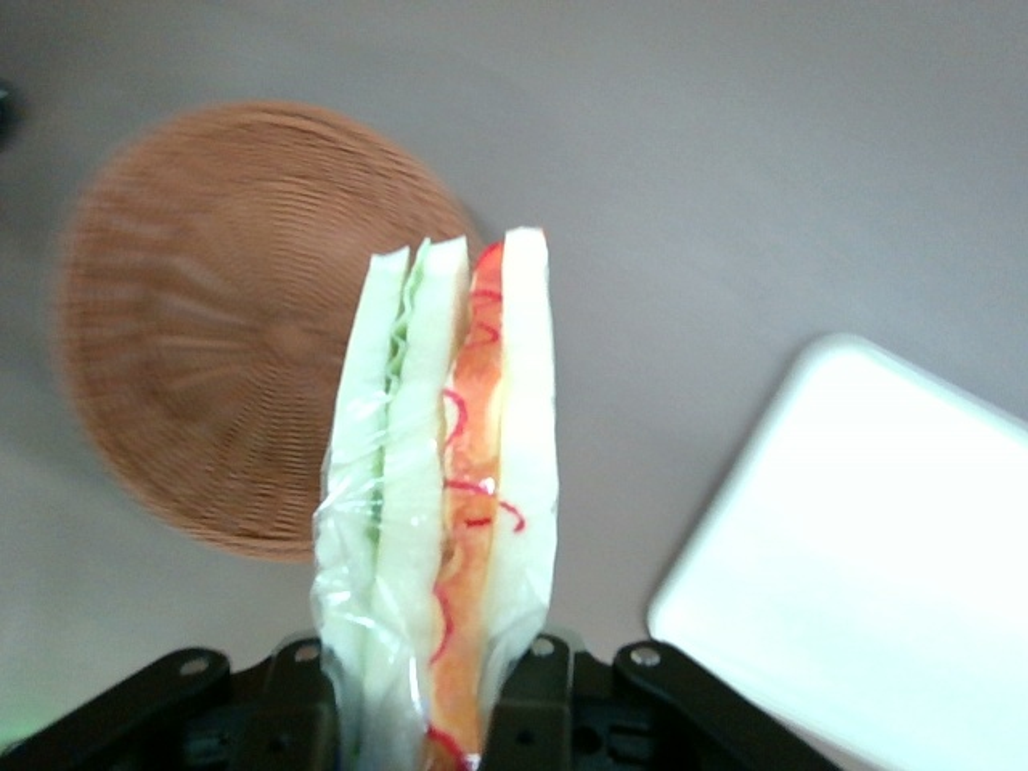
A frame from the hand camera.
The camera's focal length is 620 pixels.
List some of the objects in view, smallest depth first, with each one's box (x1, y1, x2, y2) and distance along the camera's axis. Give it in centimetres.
brown wicker basket: [58, 103, 479, 561], 43.0 cm
white tray: [649, 337, 1028, 771], 44.7 cm

